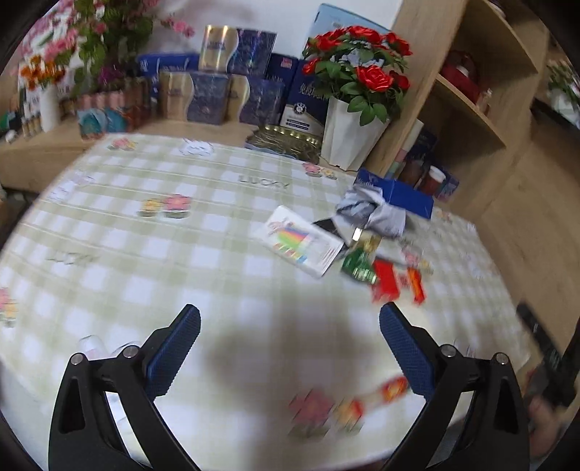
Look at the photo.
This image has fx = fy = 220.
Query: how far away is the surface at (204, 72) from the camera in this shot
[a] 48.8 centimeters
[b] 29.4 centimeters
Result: a
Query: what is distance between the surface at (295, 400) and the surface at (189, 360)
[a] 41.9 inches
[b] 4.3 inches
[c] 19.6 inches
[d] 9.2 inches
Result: b
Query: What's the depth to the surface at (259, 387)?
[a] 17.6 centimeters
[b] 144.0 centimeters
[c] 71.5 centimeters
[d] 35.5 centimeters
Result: a
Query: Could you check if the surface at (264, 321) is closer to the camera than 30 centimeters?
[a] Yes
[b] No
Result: a
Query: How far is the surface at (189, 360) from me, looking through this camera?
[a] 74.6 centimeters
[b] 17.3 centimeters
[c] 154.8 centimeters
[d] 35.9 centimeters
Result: b
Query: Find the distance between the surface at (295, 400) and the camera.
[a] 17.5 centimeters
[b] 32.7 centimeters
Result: a
